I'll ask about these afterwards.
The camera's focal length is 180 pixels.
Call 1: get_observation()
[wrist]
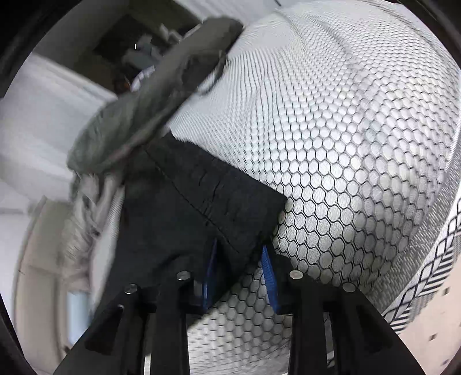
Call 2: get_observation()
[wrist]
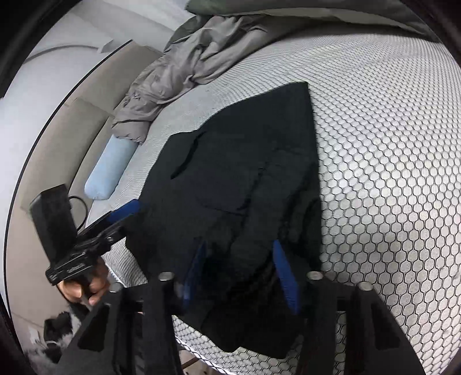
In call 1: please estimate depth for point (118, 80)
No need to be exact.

I'd estimate 92 inches.

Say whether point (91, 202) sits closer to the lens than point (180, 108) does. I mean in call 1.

no

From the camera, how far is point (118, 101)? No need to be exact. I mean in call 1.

Maybe 25 inches.

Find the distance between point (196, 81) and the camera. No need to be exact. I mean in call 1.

That's 17 inches.

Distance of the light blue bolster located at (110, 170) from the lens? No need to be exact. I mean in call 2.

Its depth is about 30 inches.

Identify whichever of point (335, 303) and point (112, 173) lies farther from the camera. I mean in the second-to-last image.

Point (112, 173) lies farther out.

